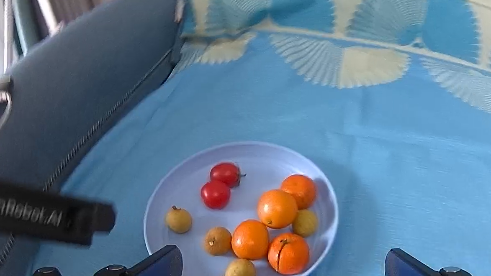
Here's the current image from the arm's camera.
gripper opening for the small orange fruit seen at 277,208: 37 mm
